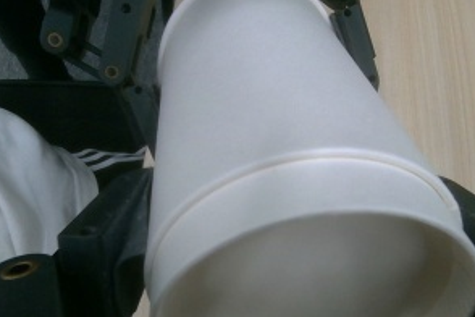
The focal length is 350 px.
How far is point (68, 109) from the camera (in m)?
0.413
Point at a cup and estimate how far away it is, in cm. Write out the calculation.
Pixel: (283, 117)
Edges: (155, 164), (427, 164)
Apparent size = 427 - 155 = 272 px
Actual size ≈ 5.6 cm
Depth = focal length × actual size / apparent size = 350 × 5.6 / 272 = 7.2 cm
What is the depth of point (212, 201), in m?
0.061
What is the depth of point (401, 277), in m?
0.080
